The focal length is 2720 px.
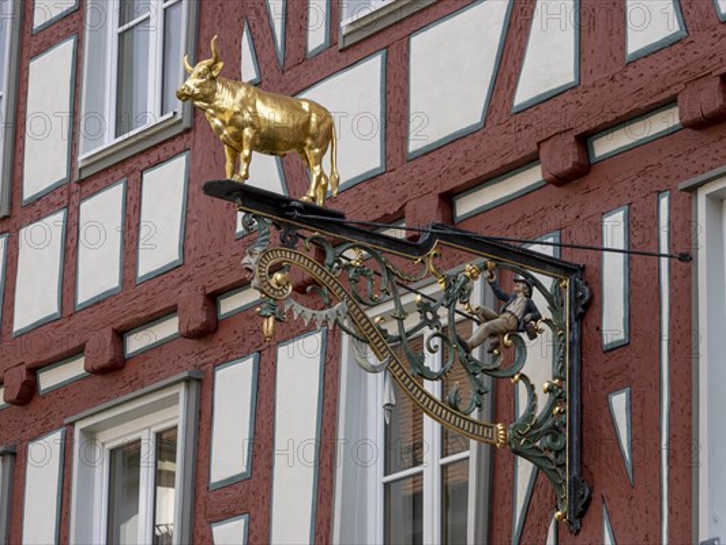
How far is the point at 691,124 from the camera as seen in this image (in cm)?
1127

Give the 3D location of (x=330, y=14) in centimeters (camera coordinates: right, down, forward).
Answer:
(-16, -129, 1362)

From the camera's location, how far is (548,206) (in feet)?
39.2

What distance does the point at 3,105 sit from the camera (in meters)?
16.2

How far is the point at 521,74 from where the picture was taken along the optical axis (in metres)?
12.3

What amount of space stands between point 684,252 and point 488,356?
1278mm

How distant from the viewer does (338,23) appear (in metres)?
13.5

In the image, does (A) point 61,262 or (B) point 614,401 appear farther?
(A) point 61,262

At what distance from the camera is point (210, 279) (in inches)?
546

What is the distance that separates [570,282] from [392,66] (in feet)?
6.53

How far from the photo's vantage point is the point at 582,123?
38.7ft

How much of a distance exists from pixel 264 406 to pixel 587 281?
7.69 feet

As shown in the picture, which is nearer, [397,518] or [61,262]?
[397,518]

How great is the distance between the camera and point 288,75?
45.4 ft

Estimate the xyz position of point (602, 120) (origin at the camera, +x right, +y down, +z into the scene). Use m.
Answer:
(1.03, -0.65, 11.67)

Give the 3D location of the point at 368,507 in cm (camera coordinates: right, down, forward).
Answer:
(3, 109, 1265)

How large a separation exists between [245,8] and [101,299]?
1.77 m

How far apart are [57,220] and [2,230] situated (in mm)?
660

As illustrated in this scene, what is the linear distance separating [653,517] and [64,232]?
5.25 metres

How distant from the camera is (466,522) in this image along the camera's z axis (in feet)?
39.6

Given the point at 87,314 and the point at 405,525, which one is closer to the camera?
the point at 405,525
